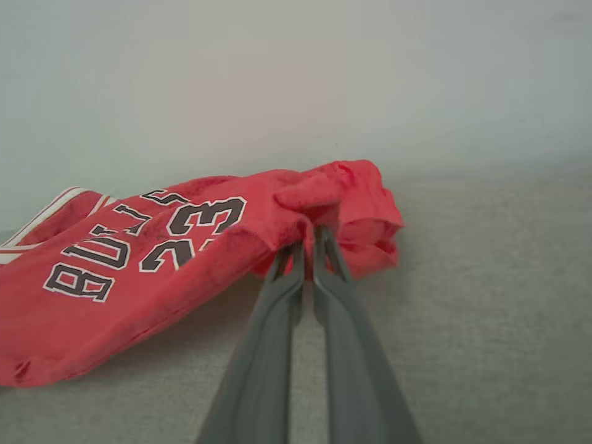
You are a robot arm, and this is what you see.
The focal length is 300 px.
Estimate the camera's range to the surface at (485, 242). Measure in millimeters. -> 193 mm.
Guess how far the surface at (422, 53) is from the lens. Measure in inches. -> 11.7 in.
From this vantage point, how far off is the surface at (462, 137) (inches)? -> 13.7 in.
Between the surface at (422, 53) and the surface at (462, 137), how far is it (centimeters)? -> 11.2 cm.
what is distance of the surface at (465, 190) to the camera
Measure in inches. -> 9.4 in.
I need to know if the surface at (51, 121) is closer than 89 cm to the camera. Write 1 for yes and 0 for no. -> 1
